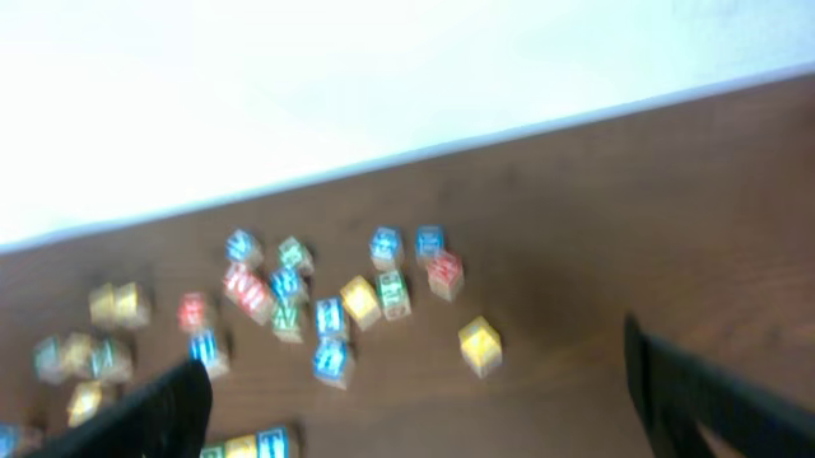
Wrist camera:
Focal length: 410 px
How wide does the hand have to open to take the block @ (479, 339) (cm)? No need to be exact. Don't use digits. four centimetres
